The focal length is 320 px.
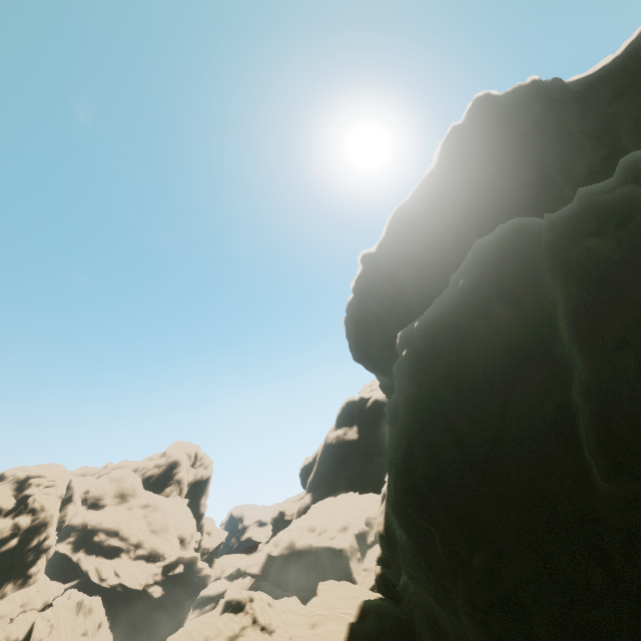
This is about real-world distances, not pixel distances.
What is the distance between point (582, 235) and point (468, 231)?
18.0m

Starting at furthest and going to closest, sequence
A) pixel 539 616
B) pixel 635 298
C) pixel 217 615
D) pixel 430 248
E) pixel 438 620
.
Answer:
pixel 217 615 > pixel 430 248 > pixel 438 620 > pixel 539 616 > pixel 635 298

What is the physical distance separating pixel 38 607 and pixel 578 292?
236ft

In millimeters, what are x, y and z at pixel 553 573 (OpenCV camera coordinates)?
(8639, 9382, 11891)

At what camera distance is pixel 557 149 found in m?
29.1

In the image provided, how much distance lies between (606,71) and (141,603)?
10417cm

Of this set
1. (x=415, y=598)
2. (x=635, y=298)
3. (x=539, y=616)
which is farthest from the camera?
(x=415, y=598)

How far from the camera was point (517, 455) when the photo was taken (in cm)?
1309

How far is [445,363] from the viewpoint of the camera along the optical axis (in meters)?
14.1

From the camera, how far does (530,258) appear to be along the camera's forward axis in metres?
14.0

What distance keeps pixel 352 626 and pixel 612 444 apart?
76.0 ft

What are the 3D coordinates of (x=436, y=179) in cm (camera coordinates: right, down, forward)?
(1270, -1545, 3519)

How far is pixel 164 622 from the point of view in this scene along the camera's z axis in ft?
197

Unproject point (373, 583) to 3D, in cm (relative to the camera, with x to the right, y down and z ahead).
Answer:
(935, 4673, 5697)

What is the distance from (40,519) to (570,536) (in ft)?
228

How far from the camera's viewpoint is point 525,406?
13.6 meters

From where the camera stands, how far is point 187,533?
77.6 metres

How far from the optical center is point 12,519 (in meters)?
48.9

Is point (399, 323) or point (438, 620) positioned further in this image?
point (399, 323)

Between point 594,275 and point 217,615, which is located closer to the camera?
point 594,275

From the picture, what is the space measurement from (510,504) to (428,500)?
315cm

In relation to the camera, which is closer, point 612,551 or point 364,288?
point 612,551

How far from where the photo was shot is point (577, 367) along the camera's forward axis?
12000 millimetres
